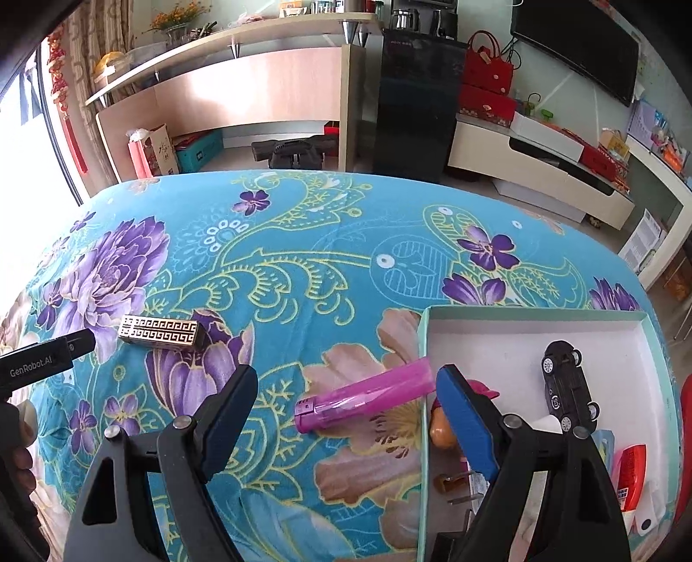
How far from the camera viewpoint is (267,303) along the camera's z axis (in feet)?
0.641

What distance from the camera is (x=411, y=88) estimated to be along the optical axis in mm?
782

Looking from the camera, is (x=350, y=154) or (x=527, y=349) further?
(x=350, y=154)

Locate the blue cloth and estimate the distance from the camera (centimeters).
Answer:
[302, 259], 21.7 centimeters

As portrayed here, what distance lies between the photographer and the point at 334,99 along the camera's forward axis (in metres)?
1.002

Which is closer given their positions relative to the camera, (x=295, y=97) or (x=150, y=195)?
(x=150, y=195)

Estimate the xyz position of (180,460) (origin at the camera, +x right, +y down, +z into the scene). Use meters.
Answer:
(-0.044, 0.044, 0.051)

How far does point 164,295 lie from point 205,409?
0.167 meters

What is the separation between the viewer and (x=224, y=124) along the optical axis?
1136 millimetres

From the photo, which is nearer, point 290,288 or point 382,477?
point 382,477

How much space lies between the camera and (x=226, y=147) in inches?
56.31

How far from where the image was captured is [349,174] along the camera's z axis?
0.301 meters

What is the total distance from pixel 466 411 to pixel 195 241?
26.3 cm

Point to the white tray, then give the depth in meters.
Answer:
(497, 346), 0.170 meters

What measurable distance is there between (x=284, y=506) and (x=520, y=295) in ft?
0.784

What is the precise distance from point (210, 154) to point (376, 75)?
1.075 metres

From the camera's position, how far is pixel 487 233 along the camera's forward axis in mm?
240

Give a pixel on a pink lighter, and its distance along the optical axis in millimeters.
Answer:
(363, 401), 130 millimeters

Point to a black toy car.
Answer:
(566, 389)

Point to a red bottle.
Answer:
(632, 475)

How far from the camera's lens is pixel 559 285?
20.4cm

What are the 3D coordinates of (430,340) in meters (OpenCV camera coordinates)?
(0.060, 0.030, 0.175)
